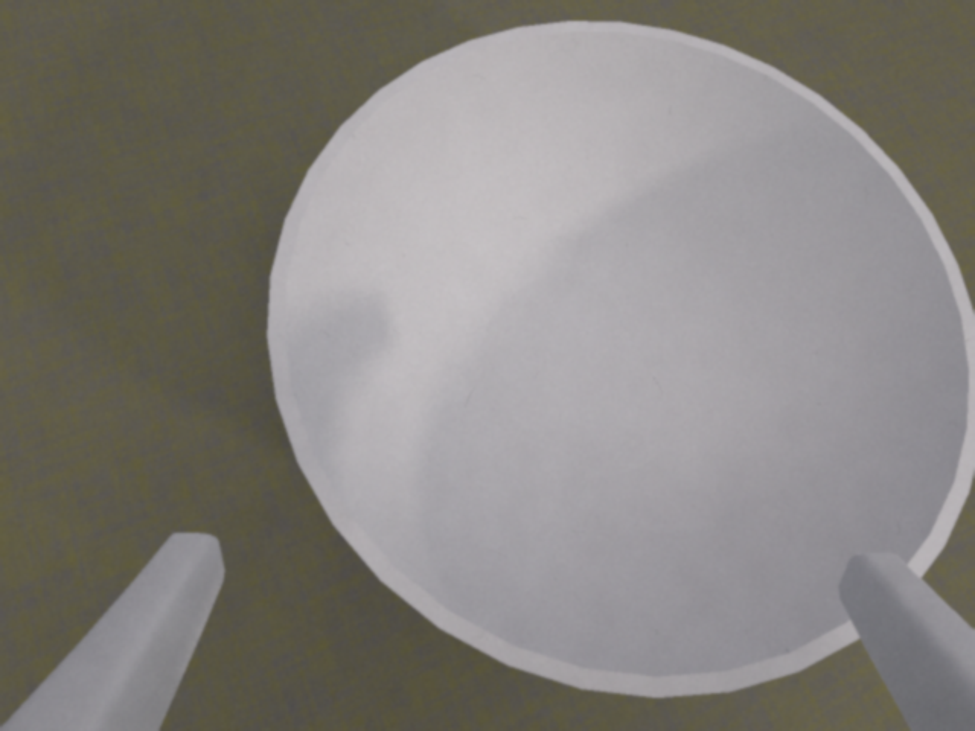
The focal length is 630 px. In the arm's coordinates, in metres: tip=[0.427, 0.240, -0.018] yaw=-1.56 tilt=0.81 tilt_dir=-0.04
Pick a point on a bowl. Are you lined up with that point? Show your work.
Bowl: at (622, 355)
Where the gripper would land if lowered straight down: (507, 569)
Error right in the picture ≈ 0.033 m
Error up in the picture ≈ 0.056 m
Picture right, in the arm's axes = (cos(yaw), sin(yaw)) = (cos(-1.56), sin(-1.56)) = (0.011, -1.000)
Picture up, in the arm's axes = (-sin(yaw), cos(yaw)) = (1.000, 0.011)
Move = error right × picture right + error up × picture up = 0.033 × (0.011, -1.000) + 0.056 × (1.000, 0.011) = (0.056, -0.032) m
New position = tip + move = (0.427, 0.240) + (0.056, -0.032) = (0.483, 0.208) m
Length of the move = √(0.056² + (-0.032)²) = 0.064 m
Lined up (within 0.02 m)? 0.064 ≥ 0.02, so no
